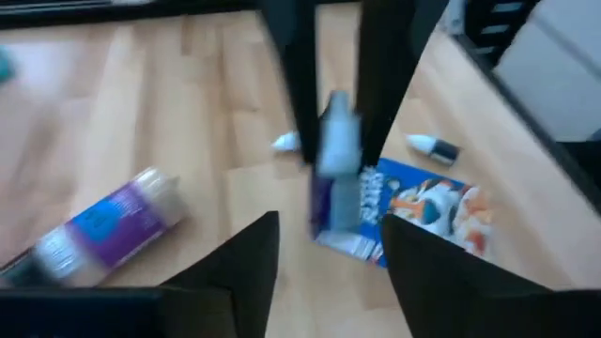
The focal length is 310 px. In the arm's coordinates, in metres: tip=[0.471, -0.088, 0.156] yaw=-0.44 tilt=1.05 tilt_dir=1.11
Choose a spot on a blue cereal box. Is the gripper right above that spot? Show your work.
Blue cereal box: pixel (427, 207)
Spot straight below the gripper: (331, 224)
Gap right in the image ≈ 0.082 m
Gap up in the image ≈ 0.066 m
Image right, in the arm's axes = (cos(yaw), sin(yaw)) = (cos(-0.44), sin(-0.44)) = (0.905, -0.426)
Image up, in the arm's axes = (-sin(yaw), cos(yaw)) = (0.426, 0.905)
Move = gap right × image right + gap up × image up = 0.082 × (0.905, -0.426) + 0.066 × (0.426, 0.905) = (0.102, 0.025) m
Target = tip + move = (0.471, -0.088) + (0.102, 0.025) = (0.573, -0.063) m
Distance to move = √(0.102² + 0.025²) = 0.105 m
Lined up (within 0.02 m)? 0.105 ≥ 0.02, so no
